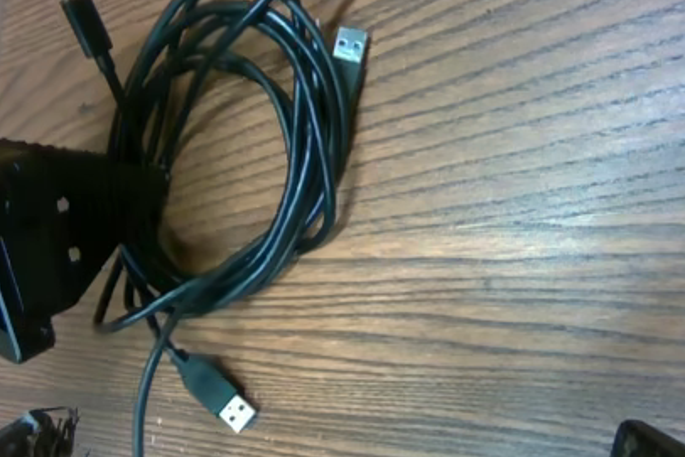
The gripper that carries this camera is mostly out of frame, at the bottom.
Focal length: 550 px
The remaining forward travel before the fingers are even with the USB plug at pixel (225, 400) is 12.6 centimetres.
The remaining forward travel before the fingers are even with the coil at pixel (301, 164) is 13.8 centimetres.
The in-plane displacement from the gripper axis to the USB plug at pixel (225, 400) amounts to 5.6 centimetres to the left and 9.7 centimetres down.
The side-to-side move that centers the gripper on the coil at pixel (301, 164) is 1.9 centimetres to the left.
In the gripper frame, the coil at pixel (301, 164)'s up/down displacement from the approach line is 1.0 centimetres up.
